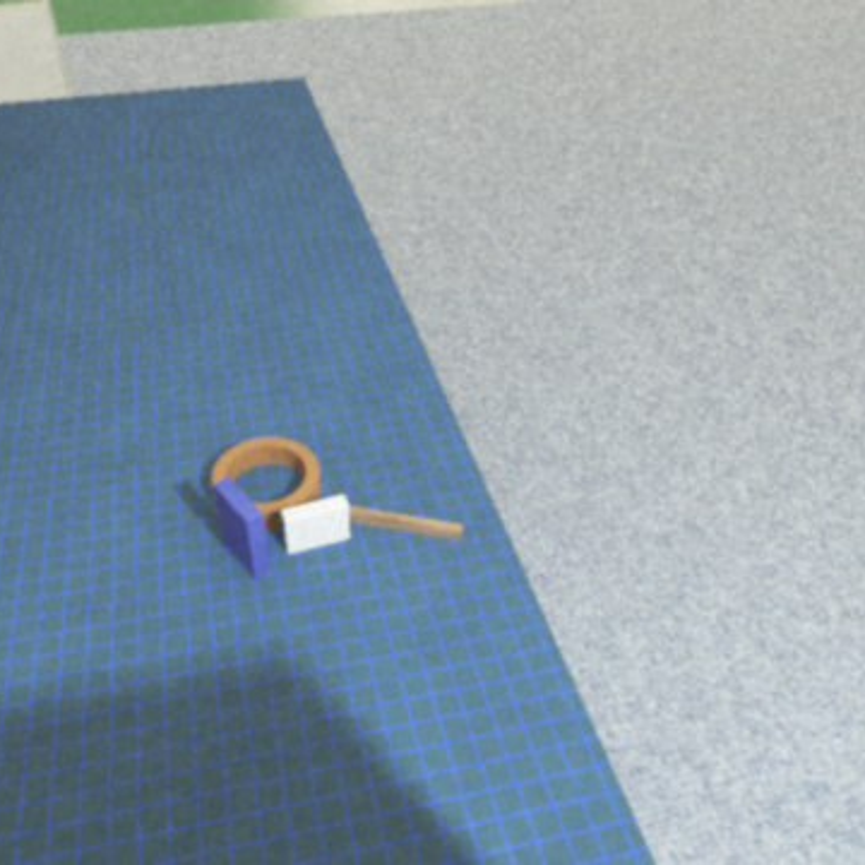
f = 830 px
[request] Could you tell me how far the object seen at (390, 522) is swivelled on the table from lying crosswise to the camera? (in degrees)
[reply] About 10 degrees
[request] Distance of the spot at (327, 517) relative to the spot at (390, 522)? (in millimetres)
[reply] About 63mm
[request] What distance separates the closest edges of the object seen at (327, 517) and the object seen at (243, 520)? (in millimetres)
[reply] About 24mm
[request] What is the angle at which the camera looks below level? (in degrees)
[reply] About 42 degrees
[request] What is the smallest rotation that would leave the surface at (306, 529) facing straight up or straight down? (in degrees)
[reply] About 89 degrees
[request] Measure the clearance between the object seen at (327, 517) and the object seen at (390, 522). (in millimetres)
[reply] About 8mm
